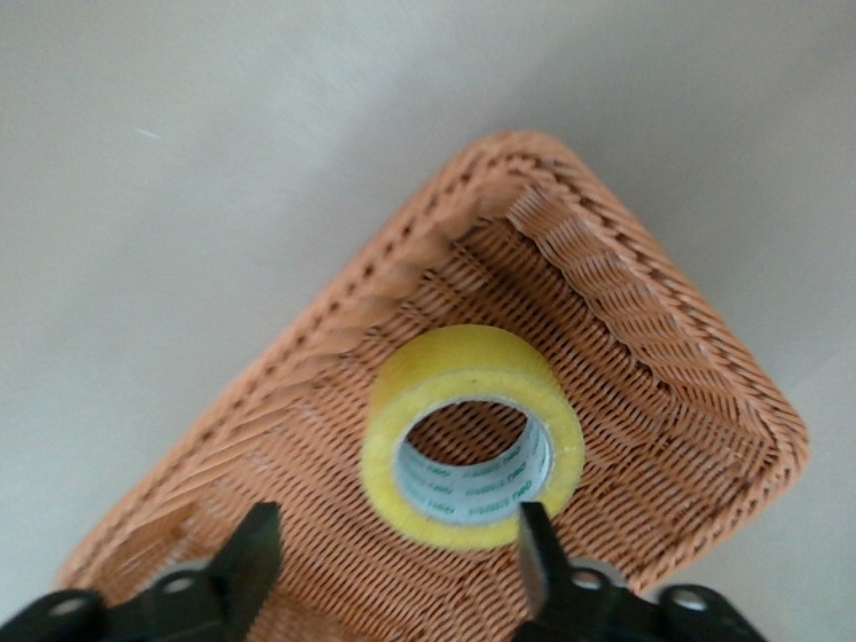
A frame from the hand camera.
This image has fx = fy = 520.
Distance from the fingertips to the tape at (471, 436): 15.2 cm.
